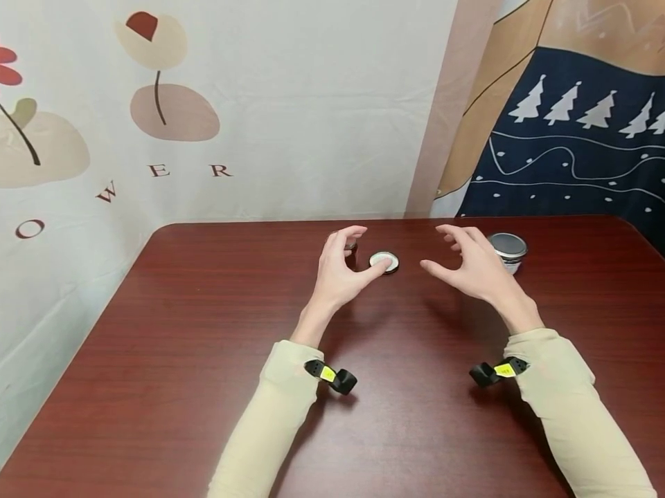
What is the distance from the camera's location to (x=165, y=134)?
1.873 ft

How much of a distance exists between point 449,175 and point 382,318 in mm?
323

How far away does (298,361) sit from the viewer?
38.5 centimetres

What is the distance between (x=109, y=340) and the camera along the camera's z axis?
1.752ft

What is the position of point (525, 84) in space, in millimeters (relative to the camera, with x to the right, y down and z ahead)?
(290, -276, 494)

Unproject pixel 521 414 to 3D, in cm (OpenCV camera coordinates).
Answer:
(24.5, 23.8, 42.6)

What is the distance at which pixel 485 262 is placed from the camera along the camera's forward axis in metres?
0.425

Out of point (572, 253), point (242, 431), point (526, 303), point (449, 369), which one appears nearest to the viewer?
point (242, 431)

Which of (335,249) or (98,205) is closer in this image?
(335,249)

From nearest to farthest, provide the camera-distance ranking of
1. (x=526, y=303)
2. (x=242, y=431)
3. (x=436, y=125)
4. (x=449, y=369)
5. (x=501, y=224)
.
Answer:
1. (x=242, y=431)
2. (x=526, y=303)
3. (x=449, y=369)
4. (x=436, y=125)
5. (x=501, y=224)

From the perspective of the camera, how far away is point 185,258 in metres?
0.662

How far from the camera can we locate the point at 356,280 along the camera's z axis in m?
0.436

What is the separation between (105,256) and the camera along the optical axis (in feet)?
1.992

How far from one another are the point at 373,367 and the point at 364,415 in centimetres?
7.1

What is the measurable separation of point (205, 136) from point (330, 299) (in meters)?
0.394

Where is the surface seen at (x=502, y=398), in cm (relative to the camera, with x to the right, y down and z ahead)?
(22.7, 22.2, 43.9)

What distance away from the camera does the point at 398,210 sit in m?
0.694

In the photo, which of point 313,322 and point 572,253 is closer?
point 313,322

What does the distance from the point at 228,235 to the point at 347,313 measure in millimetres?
345

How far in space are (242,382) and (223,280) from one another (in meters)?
0.223

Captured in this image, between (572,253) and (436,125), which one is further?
(572,253)

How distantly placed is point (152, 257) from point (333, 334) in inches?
16.46

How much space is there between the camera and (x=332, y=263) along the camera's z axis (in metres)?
0.445
